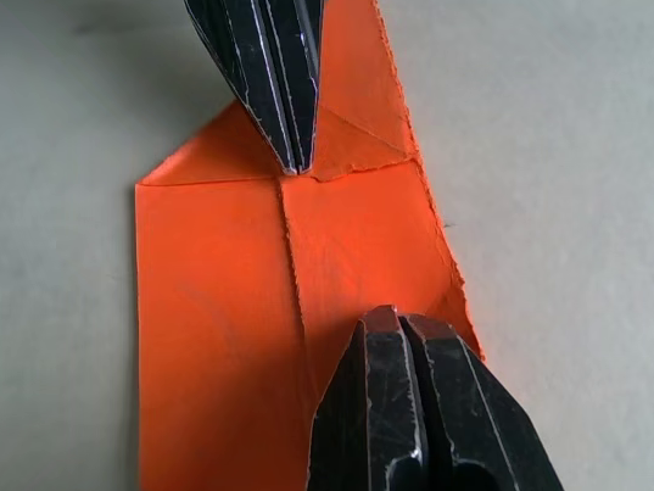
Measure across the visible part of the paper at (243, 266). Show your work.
Physical size ≈ 7.3 cm
Edges: (139, 299), (434, 207)
Apparent size = √((434 - 139)² + (299 - 207)²) = 309 px
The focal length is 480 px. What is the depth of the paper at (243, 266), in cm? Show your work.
Distance = focal length × physical size / apparent size = 480 × 7.3 / 309 = 11.3 cm
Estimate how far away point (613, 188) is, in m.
0.127
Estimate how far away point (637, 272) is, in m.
0.117
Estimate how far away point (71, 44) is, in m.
0.137
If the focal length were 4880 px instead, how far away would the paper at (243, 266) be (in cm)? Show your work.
Distance = focal length × physical size / apparent size = 4880 × 7.3 / 309 = 115.3 cm
